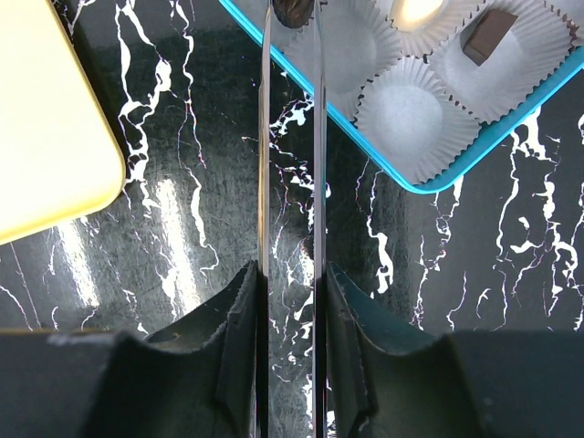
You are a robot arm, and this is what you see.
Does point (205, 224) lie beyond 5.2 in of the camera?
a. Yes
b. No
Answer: a
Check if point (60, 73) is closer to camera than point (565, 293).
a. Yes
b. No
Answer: a
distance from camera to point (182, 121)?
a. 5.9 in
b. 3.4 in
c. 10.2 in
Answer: c
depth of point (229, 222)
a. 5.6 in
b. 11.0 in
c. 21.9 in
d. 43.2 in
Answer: b
